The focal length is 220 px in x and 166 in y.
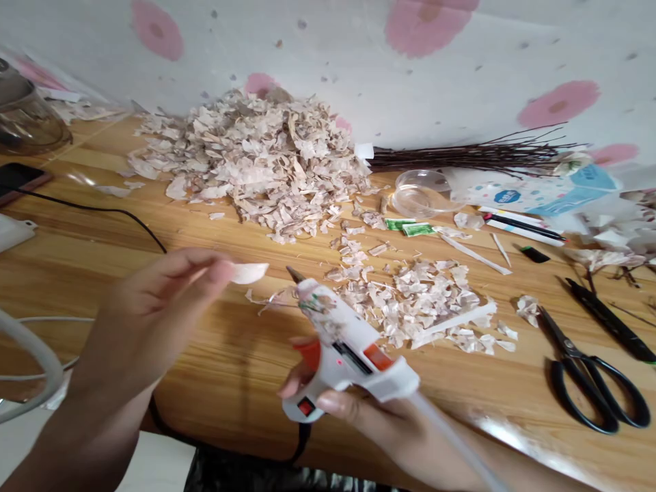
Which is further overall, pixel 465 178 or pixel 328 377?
pixel 465 178

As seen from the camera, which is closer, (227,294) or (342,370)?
(342,370)

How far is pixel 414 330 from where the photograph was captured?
277mm

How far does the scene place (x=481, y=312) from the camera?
306 millimetres

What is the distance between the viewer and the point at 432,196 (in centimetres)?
40.3

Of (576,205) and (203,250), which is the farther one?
(576,205)

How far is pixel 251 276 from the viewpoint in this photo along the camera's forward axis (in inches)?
5.13

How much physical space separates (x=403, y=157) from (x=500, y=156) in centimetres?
14.5

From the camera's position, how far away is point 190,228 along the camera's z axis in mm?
298

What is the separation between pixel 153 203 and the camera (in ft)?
1.003

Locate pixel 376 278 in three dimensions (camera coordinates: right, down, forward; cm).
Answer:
(6.6, 6.1, 31.3)

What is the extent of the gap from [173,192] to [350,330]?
366mm

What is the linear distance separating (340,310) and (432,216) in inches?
12.75

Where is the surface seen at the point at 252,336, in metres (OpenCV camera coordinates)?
(-0.087, 0.138, 0.243)

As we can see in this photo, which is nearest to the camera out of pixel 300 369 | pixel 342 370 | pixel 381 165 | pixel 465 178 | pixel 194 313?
pixel 194 313

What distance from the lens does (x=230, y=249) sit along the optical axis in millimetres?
295

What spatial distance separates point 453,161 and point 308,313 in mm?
399

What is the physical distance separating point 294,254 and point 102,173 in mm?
445

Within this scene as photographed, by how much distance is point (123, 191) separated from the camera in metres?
0.306

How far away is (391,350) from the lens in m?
0.267

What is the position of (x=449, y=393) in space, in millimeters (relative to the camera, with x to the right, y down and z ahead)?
(134, 219, 263)

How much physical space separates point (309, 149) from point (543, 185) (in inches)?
14.73

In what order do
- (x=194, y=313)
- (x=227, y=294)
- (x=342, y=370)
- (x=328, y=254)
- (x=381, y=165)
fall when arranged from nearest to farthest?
(x=194, y=313) < (x=342, y=370) < (x=227, y=294) < (x=328, y=254) < (x=381, y=165)
